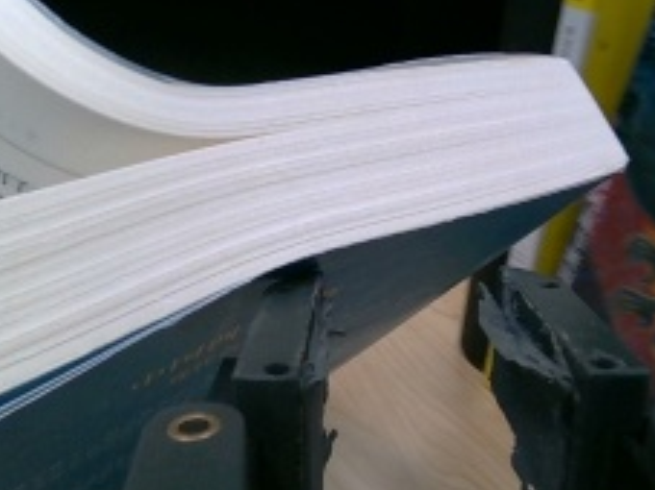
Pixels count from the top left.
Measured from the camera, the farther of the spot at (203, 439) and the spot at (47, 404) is the spot at (47, 404).
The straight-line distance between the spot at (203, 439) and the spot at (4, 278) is 4.2 centimeters.
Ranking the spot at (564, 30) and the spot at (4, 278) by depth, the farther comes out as the spot at (564, 30).
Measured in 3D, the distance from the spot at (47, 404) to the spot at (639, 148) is 21.1 centimeters.
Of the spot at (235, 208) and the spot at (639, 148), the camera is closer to the spot at (235, 208).
